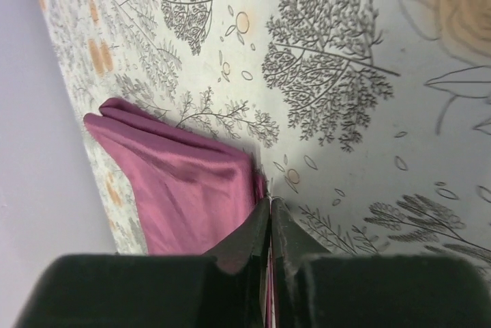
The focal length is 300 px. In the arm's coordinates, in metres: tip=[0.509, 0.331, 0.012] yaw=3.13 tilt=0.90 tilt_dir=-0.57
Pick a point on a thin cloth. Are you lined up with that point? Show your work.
Thin cloth: pixel (196, 184)
Going straight down, the gripper lands at: (278, 199)
Offset right in the picture ~ -0.074 m
Offset up in the picture ~ -0.017 m (measured parallel to the ground, though from here the point appears above the landing spot)
Picture right, in the arm's axes = (cos(yaw), sin(yaw)) = (cos(3.13), sin(3.13)) = (-1.000, 0.012)
Picture up, in the arm's axes = (-sin(yaw), cos(yaw)) = (-0.012, -1.000)
Move = offset right * picture right + offset up * picture up = -0.074 * (-1.000, 0.012) + (-0.017) * (-0.012, -1.000) = (0.074, 0.016) m
New position = tip + move = (0.509, 0.331) + (0.074, 0.016) = (0.583, 0.347) m
Length of the move = sqrt(0.074**2 + 0.016**2) = 0.076 m
Lined up (within 0.02 m)? 0.076 >= 0.02, so no
